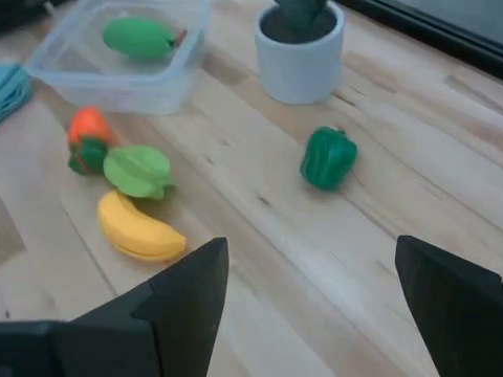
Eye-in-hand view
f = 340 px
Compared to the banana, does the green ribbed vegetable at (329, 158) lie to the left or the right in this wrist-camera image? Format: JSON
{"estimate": "right"}
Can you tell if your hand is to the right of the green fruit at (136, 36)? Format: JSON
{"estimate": true}
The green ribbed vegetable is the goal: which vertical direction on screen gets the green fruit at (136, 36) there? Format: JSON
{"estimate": "down"}
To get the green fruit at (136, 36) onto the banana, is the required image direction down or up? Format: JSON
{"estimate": "down"}
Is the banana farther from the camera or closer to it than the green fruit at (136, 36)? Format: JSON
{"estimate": "closer"}
